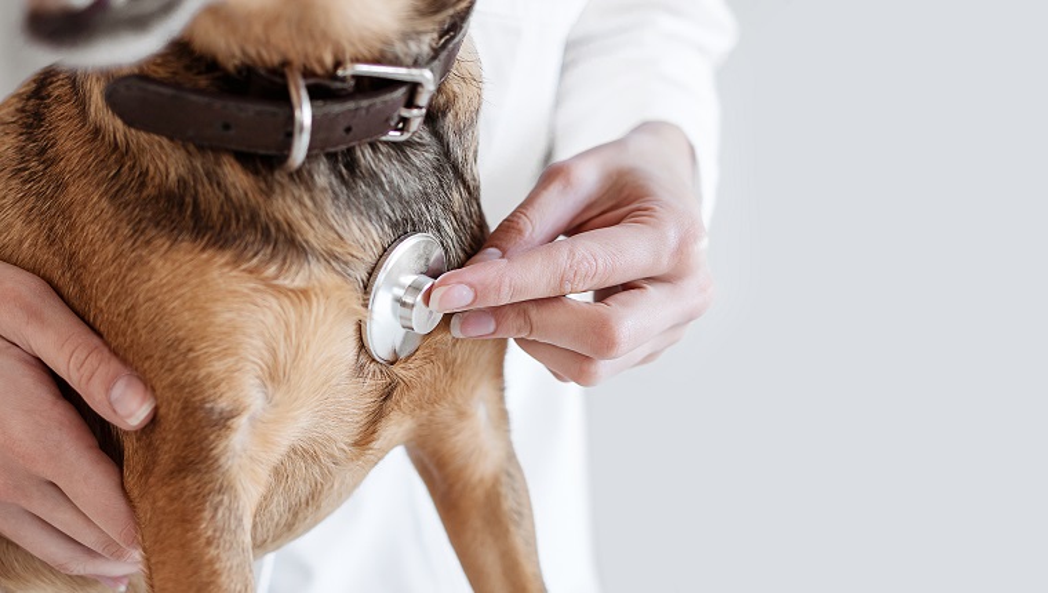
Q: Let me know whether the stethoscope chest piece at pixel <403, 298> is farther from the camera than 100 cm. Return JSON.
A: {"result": false}
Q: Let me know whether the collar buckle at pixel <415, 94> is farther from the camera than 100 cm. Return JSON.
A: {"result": false}
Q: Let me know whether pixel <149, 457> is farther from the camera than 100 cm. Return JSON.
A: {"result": false}
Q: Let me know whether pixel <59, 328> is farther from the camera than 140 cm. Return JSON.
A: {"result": false}
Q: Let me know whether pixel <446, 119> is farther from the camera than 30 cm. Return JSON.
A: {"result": true}
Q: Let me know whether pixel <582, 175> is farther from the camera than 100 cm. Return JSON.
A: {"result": false}
